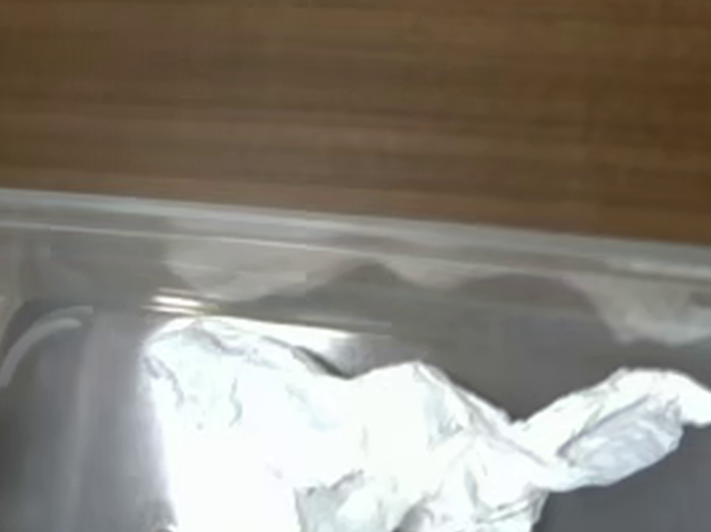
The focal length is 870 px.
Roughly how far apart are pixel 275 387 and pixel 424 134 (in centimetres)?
10.6

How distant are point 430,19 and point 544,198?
81 mm

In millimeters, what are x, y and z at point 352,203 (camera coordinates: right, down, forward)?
(0, -22, 314)

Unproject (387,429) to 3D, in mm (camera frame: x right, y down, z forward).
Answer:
(10, 51, 266)

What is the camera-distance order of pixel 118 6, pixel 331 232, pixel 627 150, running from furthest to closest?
pixel 118 6 → pixel 627 150 → pixel 331 232

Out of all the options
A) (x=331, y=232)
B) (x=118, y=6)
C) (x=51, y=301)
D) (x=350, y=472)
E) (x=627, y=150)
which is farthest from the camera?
(x=118, y=6)

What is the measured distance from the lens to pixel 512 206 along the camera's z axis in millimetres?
301

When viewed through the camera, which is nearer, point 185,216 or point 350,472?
point 185,216

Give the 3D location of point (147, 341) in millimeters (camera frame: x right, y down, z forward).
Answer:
(-74, 28, 312)

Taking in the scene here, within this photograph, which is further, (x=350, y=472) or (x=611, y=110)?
(x=611, y=110)

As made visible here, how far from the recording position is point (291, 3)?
0.339m

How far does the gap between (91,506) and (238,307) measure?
88mm

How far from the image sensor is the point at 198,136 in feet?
1.100

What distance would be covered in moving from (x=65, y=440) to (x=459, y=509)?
147mm

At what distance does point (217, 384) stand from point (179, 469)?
0.111 feet

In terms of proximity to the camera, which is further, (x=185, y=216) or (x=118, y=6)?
(x=118, y=6)

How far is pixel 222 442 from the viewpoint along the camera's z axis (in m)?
0.297

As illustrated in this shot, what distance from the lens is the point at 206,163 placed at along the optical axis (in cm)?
33.2

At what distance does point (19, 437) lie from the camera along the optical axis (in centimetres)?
31.8

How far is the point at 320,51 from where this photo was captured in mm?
332

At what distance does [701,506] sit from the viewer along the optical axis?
25.7 centimetres

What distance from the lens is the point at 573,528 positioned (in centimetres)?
26.5

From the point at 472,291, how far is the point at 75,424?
0.151 meters
